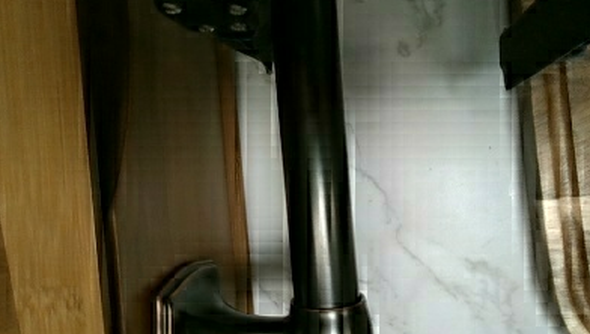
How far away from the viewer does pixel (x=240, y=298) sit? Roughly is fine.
around 22 centimetres
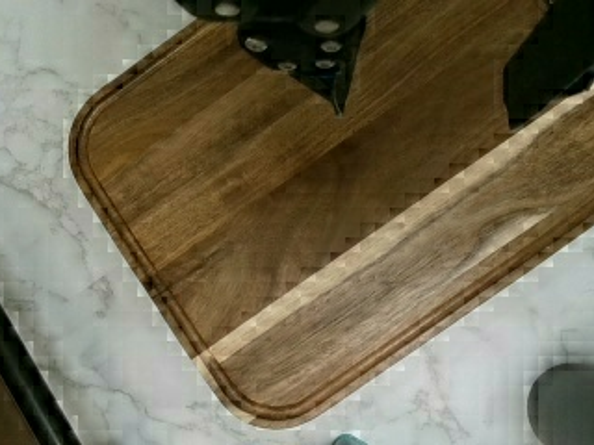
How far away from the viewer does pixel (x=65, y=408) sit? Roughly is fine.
around 47 centimetres
